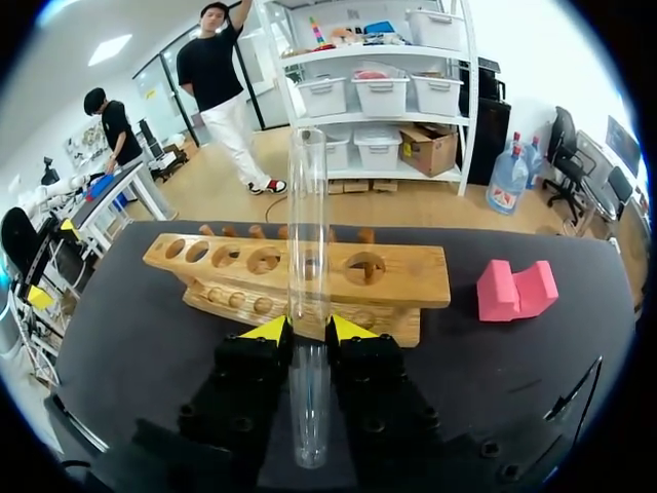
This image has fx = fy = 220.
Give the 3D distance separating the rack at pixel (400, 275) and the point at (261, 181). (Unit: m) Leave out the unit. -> 1.74
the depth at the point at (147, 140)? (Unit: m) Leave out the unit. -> 2.60
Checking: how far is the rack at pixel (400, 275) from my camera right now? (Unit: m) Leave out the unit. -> 0.10
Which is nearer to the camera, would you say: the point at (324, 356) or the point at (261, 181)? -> point at (324, 356)
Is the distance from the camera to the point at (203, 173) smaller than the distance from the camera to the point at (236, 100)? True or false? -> false
